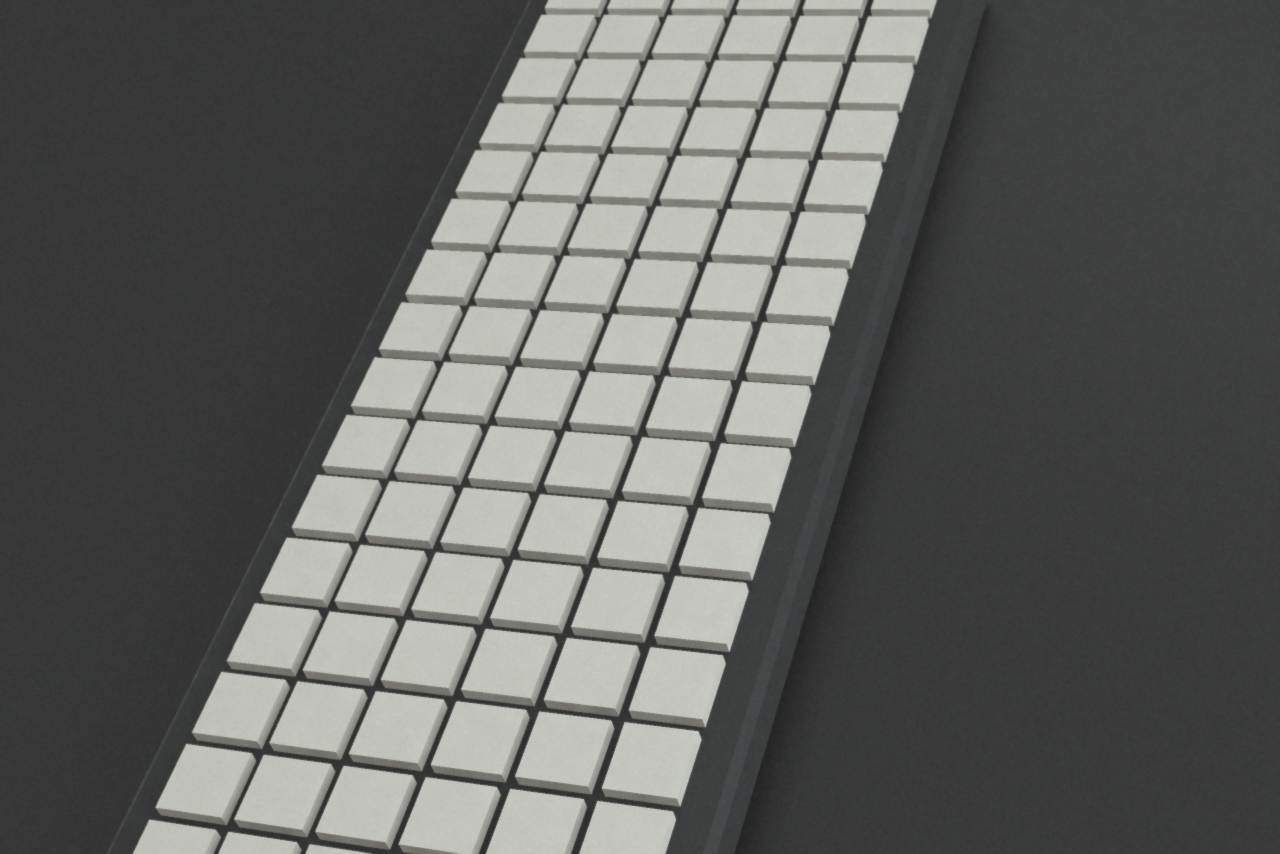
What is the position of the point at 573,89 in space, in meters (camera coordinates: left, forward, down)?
(0.018, 0.595, -0.091)

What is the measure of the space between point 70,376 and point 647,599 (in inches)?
7.86

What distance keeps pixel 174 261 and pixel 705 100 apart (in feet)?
0.508

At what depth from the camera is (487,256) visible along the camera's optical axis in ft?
1.843

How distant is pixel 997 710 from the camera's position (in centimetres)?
45.3

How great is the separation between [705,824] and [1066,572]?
0.099 meters

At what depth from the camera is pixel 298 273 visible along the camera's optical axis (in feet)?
1.955

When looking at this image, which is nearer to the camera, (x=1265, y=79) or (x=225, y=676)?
(x=225, y=676)

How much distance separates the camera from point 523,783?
1.472ft

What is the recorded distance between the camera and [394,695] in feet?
1.537

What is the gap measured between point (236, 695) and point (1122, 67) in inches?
11.07

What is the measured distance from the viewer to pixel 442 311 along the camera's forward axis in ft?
1.794

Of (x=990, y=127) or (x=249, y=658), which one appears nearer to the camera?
(x=249, y=658)

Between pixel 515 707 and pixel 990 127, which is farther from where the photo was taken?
pixel 990 127

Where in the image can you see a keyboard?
(580,449)

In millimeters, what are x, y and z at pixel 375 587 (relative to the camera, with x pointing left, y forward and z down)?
(59, 490, 36)

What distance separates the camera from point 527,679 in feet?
1.521

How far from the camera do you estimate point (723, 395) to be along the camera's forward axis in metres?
0.506
